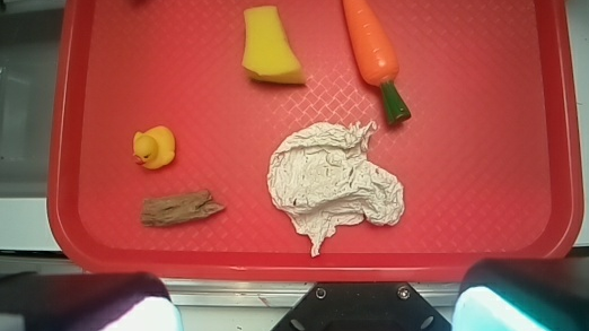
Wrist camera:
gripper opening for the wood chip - 22 millimeters.
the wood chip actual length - 62 millimeters.
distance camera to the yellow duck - 293 millimeters.
